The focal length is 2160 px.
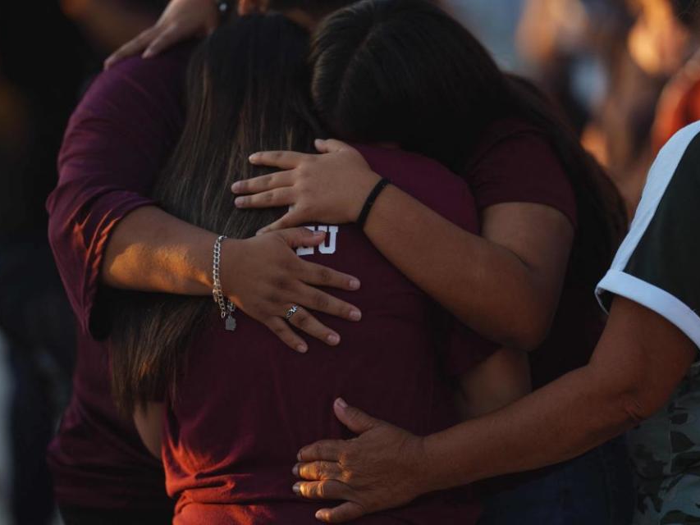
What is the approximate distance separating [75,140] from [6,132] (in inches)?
107

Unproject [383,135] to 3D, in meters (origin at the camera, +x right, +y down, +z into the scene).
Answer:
(0.06, -0.21, 3.65)

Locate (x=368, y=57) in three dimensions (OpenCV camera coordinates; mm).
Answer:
(31, -335, 3539)

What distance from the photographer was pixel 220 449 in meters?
3.51

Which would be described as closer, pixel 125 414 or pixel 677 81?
pixel 125 414

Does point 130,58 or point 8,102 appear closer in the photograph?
point 130,58

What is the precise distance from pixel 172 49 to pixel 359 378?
4.34 ft

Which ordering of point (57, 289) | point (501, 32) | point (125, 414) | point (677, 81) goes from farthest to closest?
point (501, 32) → point (677, 81) → point (57, 289) → point (125, 414)

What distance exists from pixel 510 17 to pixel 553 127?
52.5ft

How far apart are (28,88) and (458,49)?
11.0 ft

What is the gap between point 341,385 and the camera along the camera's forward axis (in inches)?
135

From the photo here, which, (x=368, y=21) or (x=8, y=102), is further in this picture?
(x=8, y=102)

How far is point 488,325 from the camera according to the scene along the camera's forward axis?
354 cm

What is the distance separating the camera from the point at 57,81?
682 centimetres

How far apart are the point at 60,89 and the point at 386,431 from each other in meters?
3.60

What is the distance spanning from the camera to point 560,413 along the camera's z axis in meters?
3.27

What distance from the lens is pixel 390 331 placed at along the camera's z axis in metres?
3.45

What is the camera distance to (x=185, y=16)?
4690 mm

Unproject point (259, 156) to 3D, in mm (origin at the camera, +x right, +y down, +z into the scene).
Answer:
(-151, -177, 3608)

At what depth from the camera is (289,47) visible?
3870 mm

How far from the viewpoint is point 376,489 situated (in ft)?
11.4

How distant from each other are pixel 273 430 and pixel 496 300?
1.37 feet

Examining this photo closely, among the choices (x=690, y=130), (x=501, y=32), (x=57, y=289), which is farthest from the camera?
(x=501, y=32)
